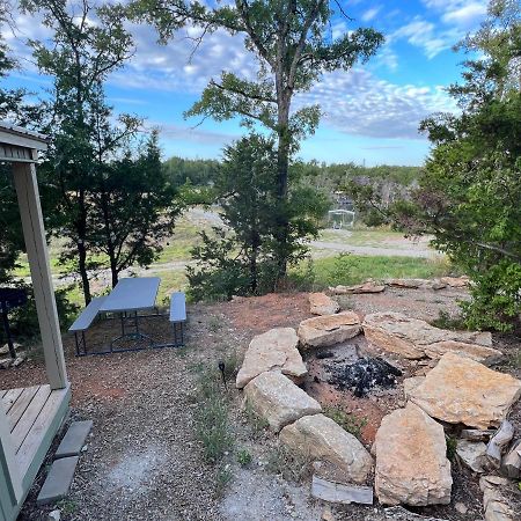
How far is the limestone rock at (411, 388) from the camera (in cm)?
288.4
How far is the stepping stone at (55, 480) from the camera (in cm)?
215.6
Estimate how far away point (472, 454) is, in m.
2.209
